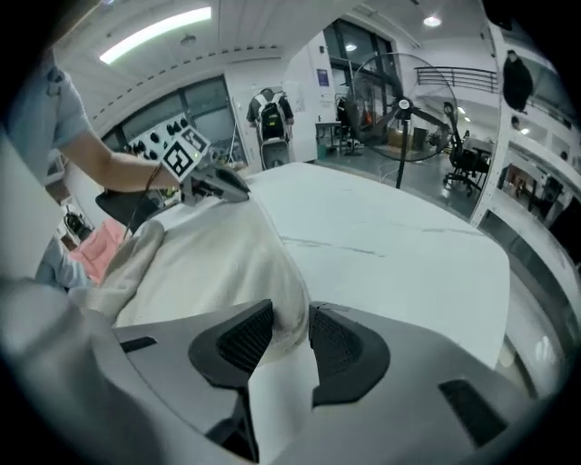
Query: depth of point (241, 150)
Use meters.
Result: Approx. 2.619 meters
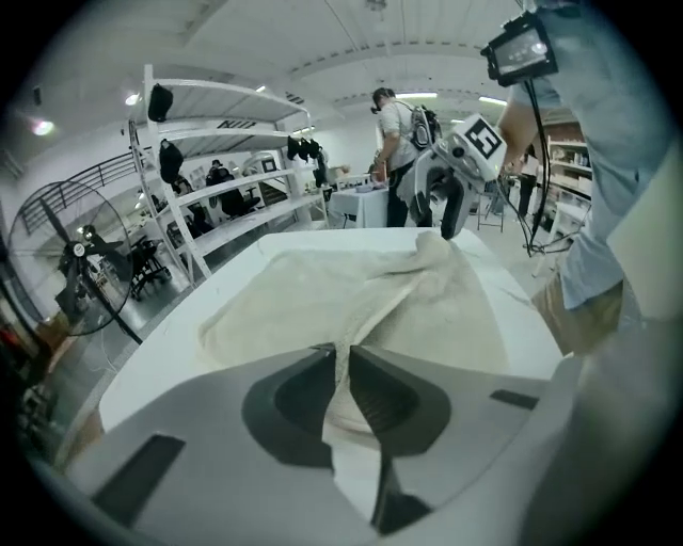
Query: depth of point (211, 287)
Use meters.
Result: Approx. 0.330 meters
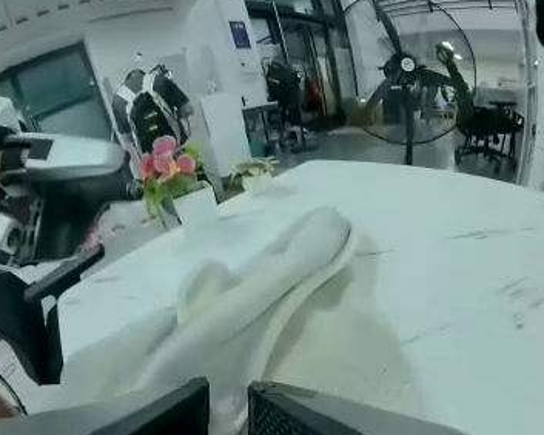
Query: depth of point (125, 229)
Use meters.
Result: Approx. 2.314 meters
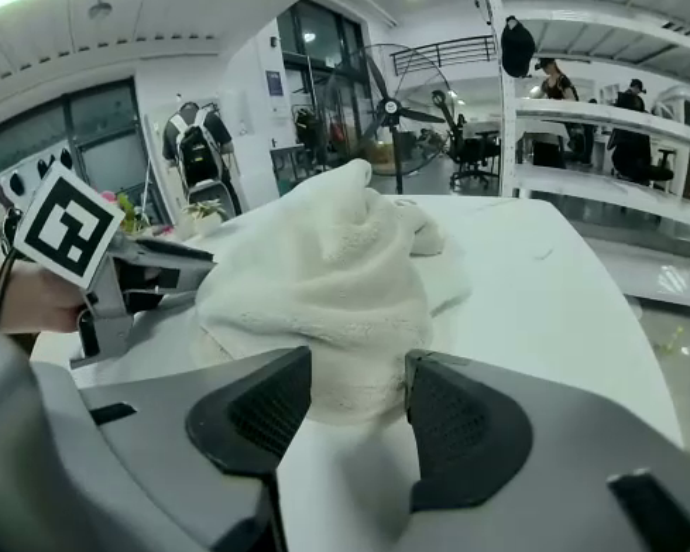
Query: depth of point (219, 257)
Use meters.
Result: Approx. 0.313 meters
